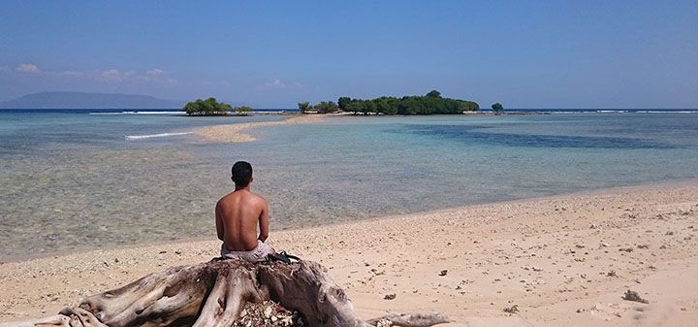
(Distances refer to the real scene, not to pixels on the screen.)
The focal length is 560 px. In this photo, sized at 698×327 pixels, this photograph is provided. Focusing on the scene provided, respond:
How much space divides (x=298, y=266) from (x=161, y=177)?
15.6m

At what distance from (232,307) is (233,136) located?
3938 cm

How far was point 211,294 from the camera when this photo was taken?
4828 millimetres

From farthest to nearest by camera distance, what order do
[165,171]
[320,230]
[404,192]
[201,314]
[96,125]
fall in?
[96,125] → [165,171] → [404,192] → [320,230] → [201,314]

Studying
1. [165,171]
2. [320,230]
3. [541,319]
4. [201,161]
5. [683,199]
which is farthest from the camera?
[201,161]

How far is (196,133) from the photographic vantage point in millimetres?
48031

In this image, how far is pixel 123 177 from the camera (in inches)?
760

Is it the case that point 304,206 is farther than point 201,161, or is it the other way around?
point 201,161

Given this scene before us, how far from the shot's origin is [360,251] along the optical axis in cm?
895

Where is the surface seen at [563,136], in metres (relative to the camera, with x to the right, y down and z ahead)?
(17.89, -2.26, 46.72)

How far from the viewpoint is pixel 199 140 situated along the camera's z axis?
39500mm

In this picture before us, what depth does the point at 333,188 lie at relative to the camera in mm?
17016

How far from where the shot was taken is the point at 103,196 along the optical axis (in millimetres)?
15156

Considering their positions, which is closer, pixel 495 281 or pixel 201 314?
pixel 201 314

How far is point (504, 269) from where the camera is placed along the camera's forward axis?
7523 millimetres

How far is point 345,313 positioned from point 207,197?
11257 millimetres

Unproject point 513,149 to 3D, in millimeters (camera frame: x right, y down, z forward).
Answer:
(9533, -787, 32531)

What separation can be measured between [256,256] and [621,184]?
52.1 feet

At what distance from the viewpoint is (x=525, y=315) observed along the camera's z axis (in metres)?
5.73

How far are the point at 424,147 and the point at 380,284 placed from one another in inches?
1069

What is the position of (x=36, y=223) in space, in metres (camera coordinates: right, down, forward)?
(-6.45, 1.24, 11.56)

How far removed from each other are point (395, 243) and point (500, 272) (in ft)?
8.28

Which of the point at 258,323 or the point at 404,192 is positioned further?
the point at 404,192
